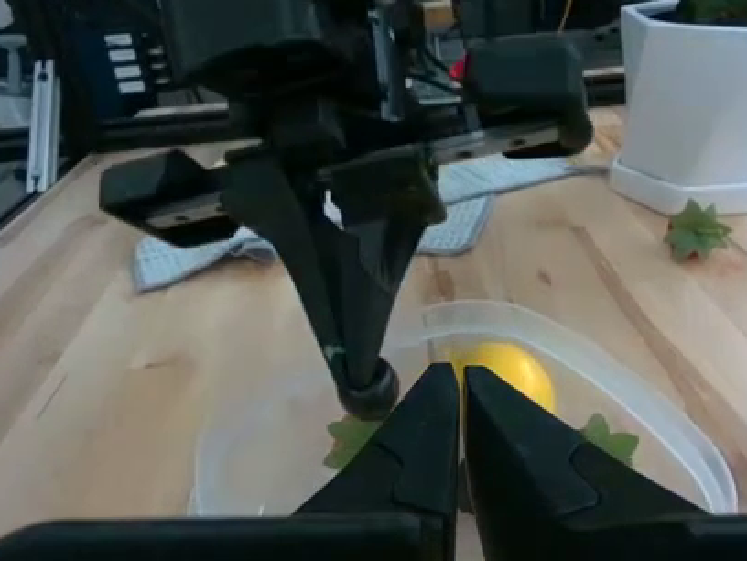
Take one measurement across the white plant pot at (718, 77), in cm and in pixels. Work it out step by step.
True size: about 13.0 cm
Opposite edges: (719, 209), (729, 28)
Size in pixels = sqrt((729 - 719)^2 + (209 - 28)^2) = 181 px
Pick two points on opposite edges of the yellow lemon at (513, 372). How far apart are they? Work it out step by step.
True size: about 3.9 cm
Opposite edges: (462, 355), (551, 385)
Size in pixels = sqrt((551 - 462)^2 + (385 - 355)^2) = 94 px
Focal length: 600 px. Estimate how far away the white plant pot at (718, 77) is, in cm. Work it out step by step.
Depth = focal length * true size / size in pixels = 600 * 13.0 / 181 = 43.1 cm
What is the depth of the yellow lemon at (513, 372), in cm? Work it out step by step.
Depth = focal length * true size / size in pixels = 600 * 3.9 / 94 = 24.9 cm
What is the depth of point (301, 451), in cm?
28.2
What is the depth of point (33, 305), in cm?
41.2
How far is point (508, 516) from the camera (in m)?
0.073
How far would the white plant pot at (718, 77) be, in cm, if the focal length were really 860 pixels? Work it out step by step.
Depth = focal length * true size / size in pixels = 860 * 13.0 / 181 = 61.8 cm
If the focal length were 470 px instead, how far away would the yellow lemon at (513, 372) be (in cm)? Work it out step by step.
Depth = focal length * true size / size in pixels = 470 * 3.9 / 94 = 19.5 cm
